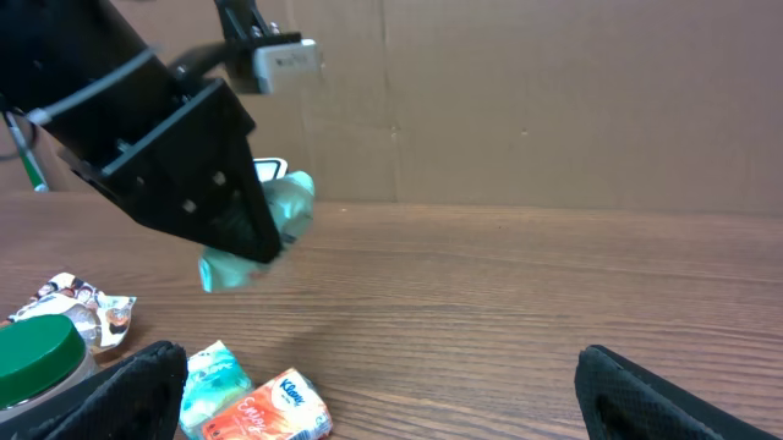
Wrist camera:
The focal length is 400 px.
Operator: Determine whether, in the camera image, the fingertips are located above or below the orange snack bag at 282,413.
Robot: above
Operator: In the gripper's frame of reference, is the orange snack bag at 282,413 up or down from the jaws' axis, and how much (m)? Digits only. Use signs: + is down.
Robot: 0.16
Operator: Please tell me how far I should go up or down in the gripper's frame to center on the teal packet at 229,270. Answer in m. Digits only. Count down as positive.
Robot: 0.05
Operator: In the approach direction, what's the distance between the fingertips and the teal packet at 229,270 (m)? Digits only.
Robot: 0.11
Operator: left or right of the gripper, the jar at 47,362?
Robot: left
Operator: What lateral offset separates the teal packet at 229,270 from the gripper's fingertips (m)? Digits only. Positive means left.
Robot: 0.09
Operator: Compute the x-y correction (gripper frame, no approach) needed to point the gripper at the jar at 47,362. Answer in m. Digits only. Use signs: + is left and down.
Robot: (0.22, 0.12)
